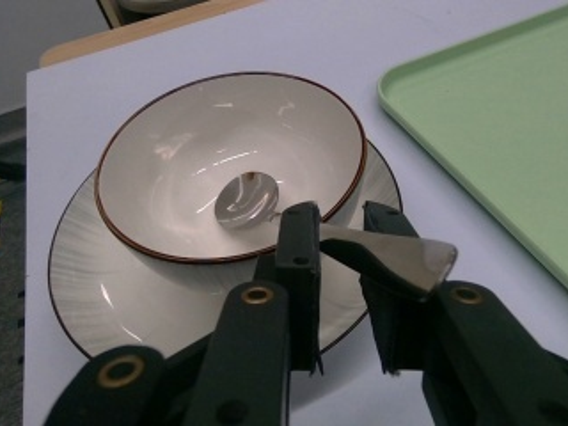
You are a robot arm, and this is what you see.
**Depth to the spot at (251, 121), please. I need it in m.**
0.208 meters

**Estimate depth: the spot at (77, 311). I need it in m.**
0.180 meters

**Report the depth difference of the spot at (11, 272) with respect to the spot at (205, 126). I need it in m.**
0.828 meters

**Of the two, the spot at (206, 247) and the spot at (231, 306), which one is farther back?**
The spot at (206, 247)

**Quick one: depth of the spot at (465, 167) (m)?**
0.234 meters

